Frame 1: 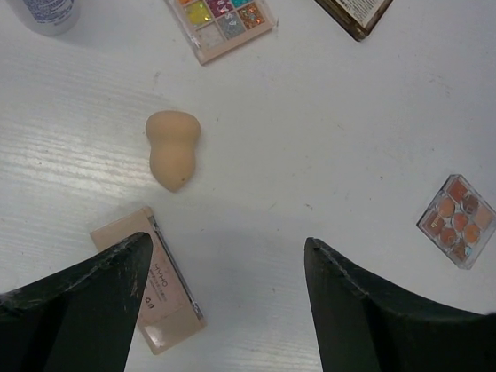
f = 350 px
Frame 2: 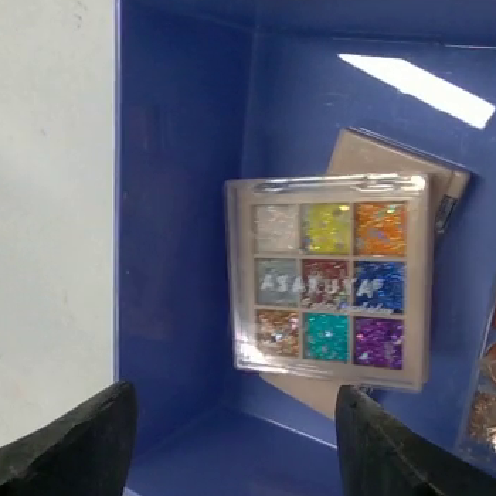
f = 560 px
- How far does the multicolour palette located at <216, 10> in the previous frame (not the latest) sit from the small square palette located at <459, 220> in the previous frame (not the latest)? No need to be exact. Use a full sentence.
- The distance of the small square palette located at <459, 220> in the previous frame (not the latest) from the multicolour palette located at <216, 10> in the previous frame (not the latest) is about 29 cm.
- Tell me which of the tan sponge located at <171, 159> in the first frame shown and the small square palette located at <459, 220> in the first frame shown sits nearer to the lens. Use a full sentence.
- Between the tan sponge located at <171, 159> in the first frame shown and the small square palette located at <459, 220> in the first frame shown, the one that comes first in depth is the tan sponge.
